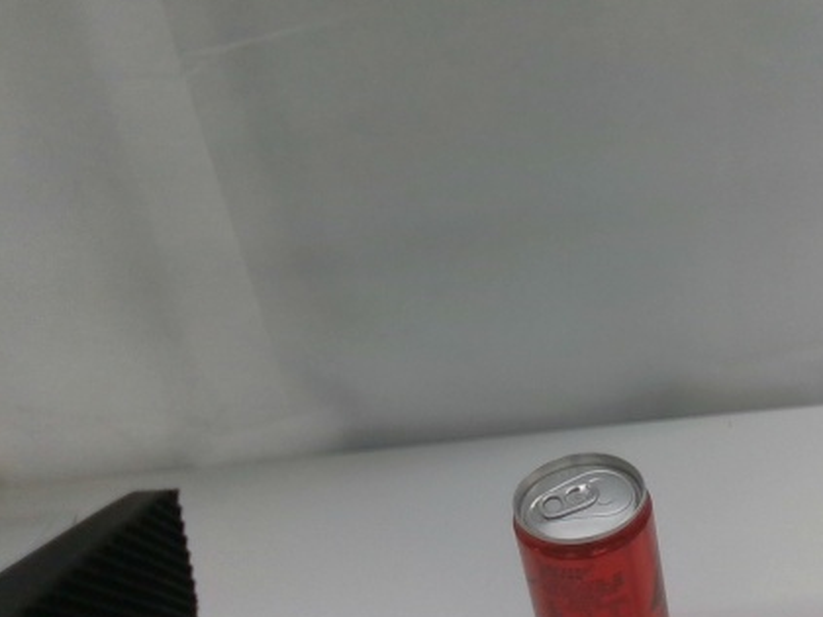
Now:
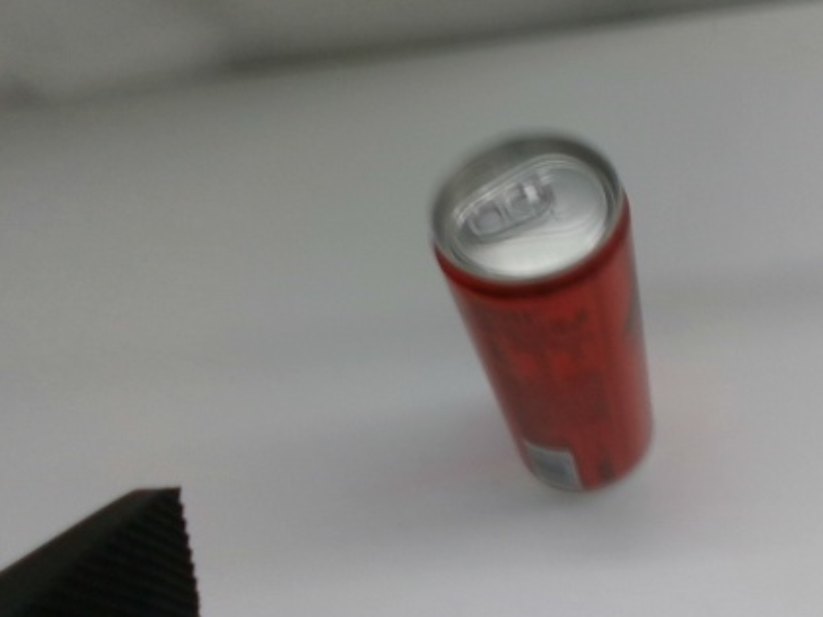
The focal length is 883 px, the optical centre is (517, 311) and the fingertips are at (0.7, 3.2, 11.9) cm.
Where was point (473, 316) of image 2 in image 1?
[537, 576]
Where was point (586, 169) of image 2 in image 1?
[621, 475]
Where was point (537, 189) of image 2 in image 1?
[587, 485]
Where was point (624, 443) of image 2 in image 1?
out of view
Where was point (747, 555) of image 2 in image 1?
out of view
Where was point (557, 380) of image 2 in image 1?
out of view
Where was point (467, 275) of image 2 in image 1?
[534, 537]
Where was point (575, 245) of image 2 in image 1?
[612, 521]
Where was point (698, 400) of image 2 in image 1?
out of view
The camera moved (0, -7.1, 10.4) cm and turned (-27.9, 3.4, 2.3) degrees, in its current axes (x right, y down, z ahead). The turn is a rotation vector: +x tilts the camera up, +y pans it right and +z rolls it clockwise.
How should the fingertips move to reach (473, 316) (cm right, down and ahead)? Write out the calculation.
Same point in image 1: (537, 576)
Lens distortion: small
Without the rotation = (537, 576) rotated by (27.9, -3.4, -2.3) degrees = (485, 136)
Parallax in y = 136 − 316 = -180 px
Pixels from centre = 136 − 311 = -175 px
Depth = (focal length × move down − pixels from centre × move ahead) ÷ parallax = (883 × (-7.1) − (-175) × 10.4) ÷ (-180) = (-6269.3 − (-1820)) ÷ (-180) = -4449.3 ÷ (-180) = 24.7 cm
Right of the camera = (x − centre x) × depth ÷ focal length = (473 − 517) × 24.7 ÷ 883 = -1.2 cm
Down from the camera = (y − centre y) × depth ÷ focal length = (316 − 311) × 24.7 ÷ 883 = 0.1 cm
Offset = (right, down, depth) − fingertips = (-1.2, 0.1, 24.7) − (0.7, 3.2, 11.9) = (-1.9, -3.1, 12.8) cm
Between the fingers? no
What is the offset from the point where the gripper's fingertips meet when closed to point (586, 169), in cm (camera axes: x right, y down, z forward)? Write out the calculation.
Same point in image 1: (621, 475)
Lens distortion: small
Without the rotation = (621, 475) rotated by (27.9, -3.4, -2.3) degrees = (567, 31)
Parallax in y = 31 − 169 = -138 px
Pixels from centre = 31 − 311 = -280 px
Depth = (focal length × move down − pixels from centre × move ahead) ÷ parallax = (883 × (-7.1) − (-280) × 10.4) ÷ (-138) = (-6269.3 − (-2912)) ÷ (-138) = -3357.3 ÷ (-138) = 24.3 cm
Right of the camera = (x − centre x) × depth ÷ focal length = (586 − 517) × 24.3 ÷ 883 = 1.9 cm
Down from the camera = (y − centre y) × depth ÷ focal length = (169 − 311) × 24.3 ÷ 883 = -3.9 cm
Offset = (right, down, depth) − fingertips = (1.9, -3.9, 24.3) − (0.7, 3.2, 11.9) = (1.2, -7.1, 12.4) cm
Between the fingers? no
